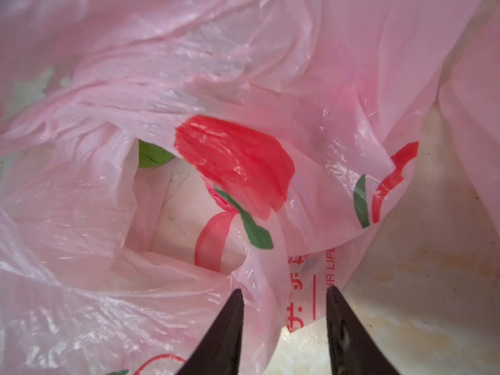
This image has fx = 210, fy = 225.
Test item: indicate whether the pink plastic bag near x=65, y=242 is located left or right of the gripper. Answer in JSON. -> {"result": "left"}
From where this photo was taken, how far away is the pink plastic bag near x=65, y=242? (Unit: meters) Round it. Answer in JSON. -> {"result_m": 0.11}
